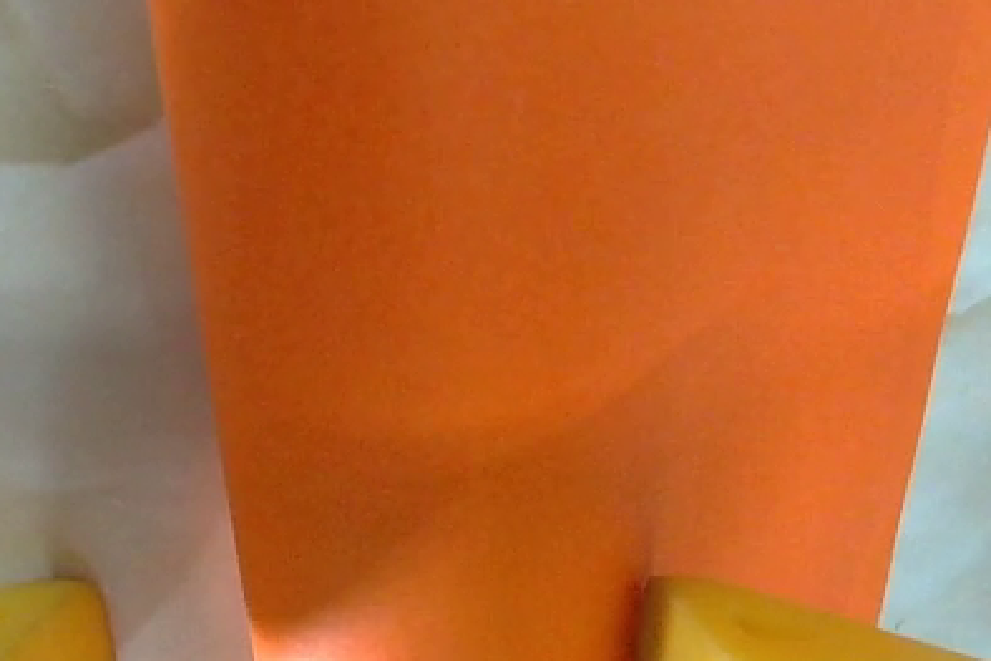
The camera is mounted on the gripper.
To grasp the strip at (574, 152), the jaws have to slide right.
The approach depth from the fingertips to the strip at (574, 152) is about 9 mm.
